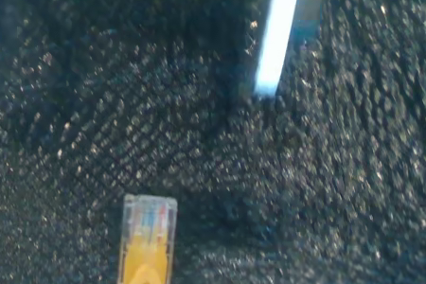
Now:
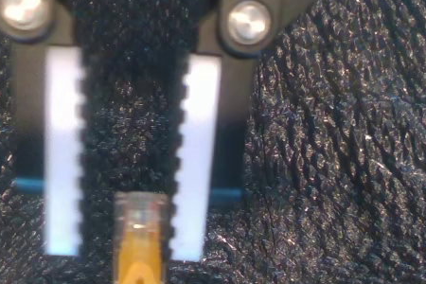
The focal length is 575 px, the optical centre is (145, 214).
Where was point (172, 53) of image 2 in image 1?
[249, 9]
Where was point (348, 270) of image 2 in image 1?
[415, 205]
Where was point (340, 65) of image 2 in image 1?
[406, 17]
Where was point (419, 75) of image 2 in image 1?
out of view
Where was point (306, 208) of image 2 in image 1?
[374, 149]
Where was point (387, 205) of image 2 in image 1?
out of view
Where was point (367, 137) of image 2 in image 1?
out of view
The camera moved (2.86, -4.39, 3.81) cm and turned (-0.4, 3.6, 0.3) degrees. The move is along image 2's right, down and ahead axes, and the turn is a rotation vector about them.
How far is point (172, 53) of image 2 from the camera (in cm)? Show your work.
In image 1: (249, 9)
Lens distortion: small
Without the rotation = (249, 9) rotated by (0.4, -3.6, -0.3) degrees = (211, 6)
Shift in y = 6 - 53 = -47 px
Pixels from centre = 6 - 214 = -208 px
Depth = (focal length * move down - pixels from centre * move ahead) / shift = (575 * (-4.39) - (-208) * 3.81) / (-47) = (-2524.25 - (-792.48)) / (-47) = -1731.77 / (-47) = 36.8 cm
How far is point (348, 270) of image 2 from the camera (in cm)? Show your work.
In image 1: (415, 205)
Lens distortion: small
Without the rotation = (415, 205) rotated by (0.4, -3.6, -0.3) degrees = (372, 200)
Shift in y = 200 - 270 = -70 px
Pixels from centre = 200 - 214 = -14 px
Depth = (focal length * move down - pixels from centre * move ahead) / shift = (575 * (-4.39) - (-14) * 3.81) / (-70) = (-2524.25 - (-53.34)) / (-70) = -2470.91 / (-70) = 35.3 cm
